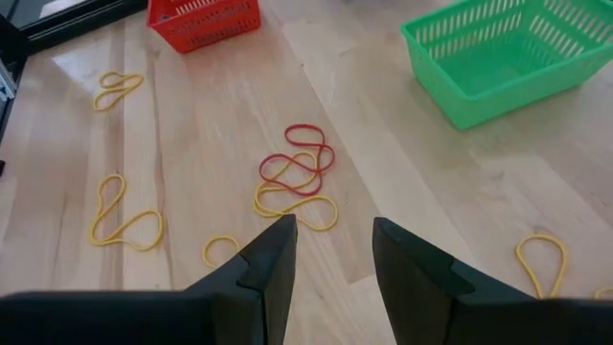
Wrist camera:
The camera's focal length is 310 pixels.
Q1. If you had to point to where the green basket near (503, 52) is, would you point left or right of centre?
Options: left | right
A1. right

Q2. If you cut the picture in two and binned the half without the part of the green basket near (503, 52), which half, left or right, did you bin?
Options: right | left
A2. left

